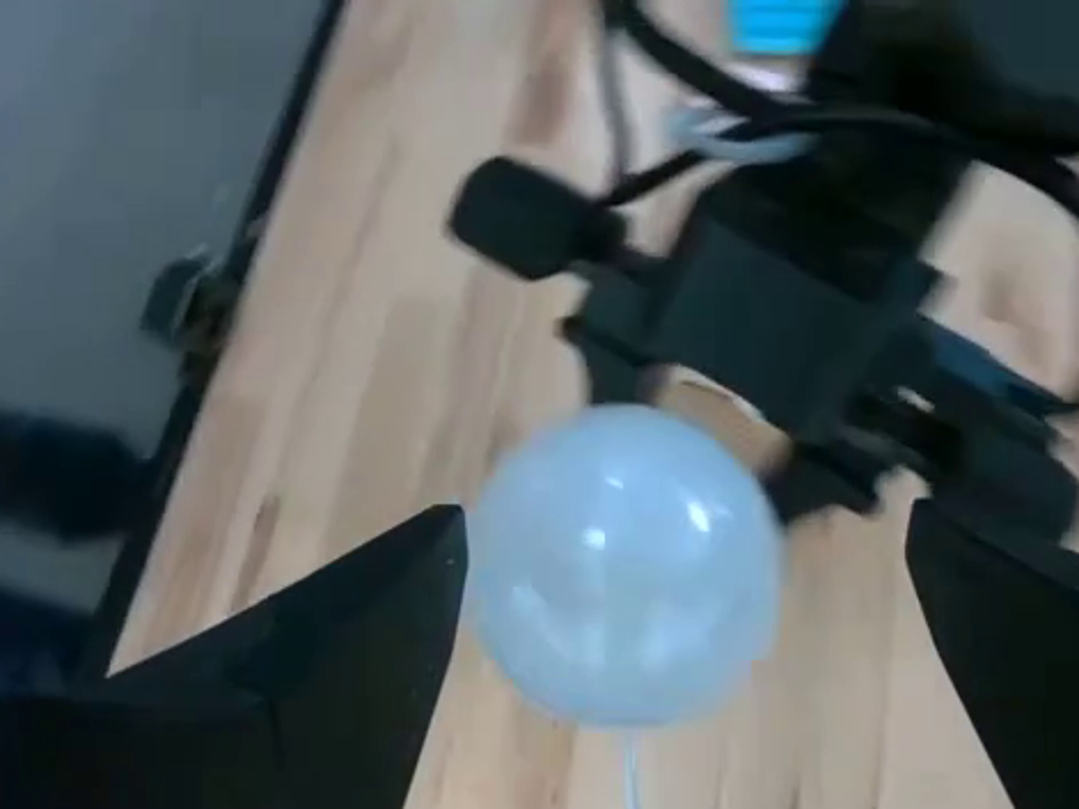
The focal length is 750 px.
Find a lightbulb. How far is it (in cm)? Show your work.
Position in the image: (624, 564)
Edges: (623, 404), (623, 727)
Size in pixels = 727 - 404 = 323 px
Physical size: about 5.8 cm
Depth = focal length * physical size / size in pixels = 750 * 5.8 / 323 = 13.5 cm
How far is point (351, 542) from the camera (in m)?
0.49
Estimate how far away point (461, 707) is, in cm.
46.1
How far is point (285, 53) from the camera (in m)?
0.61
